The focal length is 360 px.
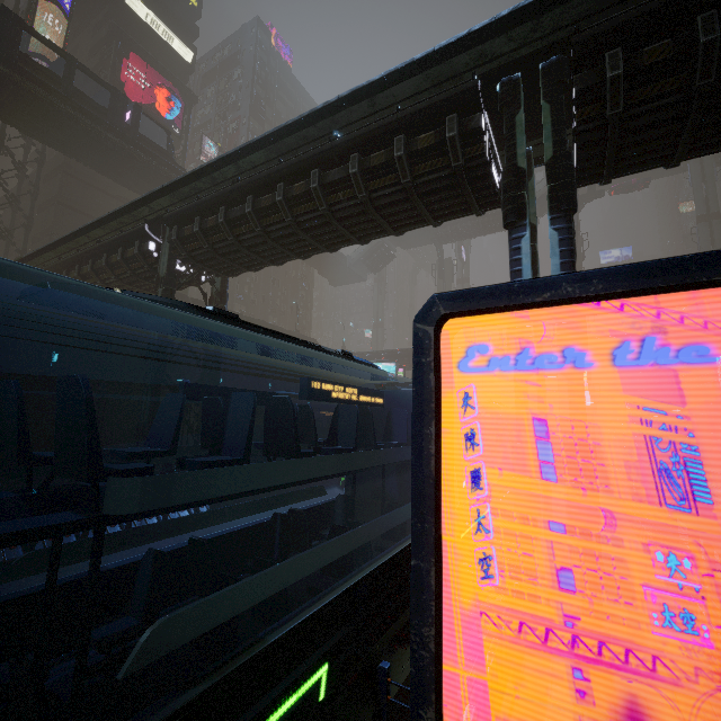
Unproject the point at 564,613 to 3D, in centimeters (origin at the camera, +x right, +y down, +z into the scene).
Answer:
(450, 557, 793)

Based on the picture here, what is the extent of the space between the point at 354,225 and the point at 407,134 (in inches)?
120

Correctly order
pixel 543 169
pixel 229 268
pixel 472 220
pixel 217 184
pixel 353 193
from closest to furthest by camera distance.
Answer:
pixel 353 193 < pixel 217 184 < pixel 229 268 < pixel 472 220 < pixel 543 169

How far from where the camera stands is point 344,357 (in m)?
6.30

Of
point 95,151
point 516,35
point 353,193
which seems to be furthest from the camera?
point 95,151

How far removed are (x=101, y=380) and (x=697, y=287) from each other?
29.2m

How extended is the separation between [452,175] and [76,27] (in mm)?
55426

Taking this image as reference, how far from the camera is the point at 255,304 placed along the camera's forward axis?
51406mm

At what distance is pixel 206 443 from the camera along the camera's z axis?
4992 mm

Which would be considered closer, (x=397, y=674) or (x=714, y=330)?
(x=397, y=674)

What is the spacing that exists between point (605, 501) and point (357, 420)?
69.1ft

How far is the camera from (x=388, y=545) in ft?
21.5

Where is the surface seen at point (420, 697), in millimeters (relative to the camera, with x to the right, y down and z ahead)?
(341, 1907, 2037)

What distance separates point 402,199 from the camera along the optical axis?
10.2 metres

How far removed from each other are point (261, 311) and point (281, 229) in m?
41.0

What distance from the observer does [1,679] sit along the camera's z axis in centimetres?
302

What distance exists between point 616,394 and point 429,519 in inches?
3580

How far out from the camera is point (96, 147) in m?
26.4

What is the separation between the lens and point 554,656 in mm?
6445

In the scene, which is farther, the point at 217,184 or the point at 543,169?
the point at 543,169

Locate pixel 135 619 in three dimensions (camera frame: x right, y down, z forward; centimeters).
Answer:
(-247, 284, 396)

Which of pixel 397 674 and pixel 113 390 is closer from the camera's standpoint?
pixel 397 674

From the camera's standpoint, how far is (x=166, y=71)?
40.2m
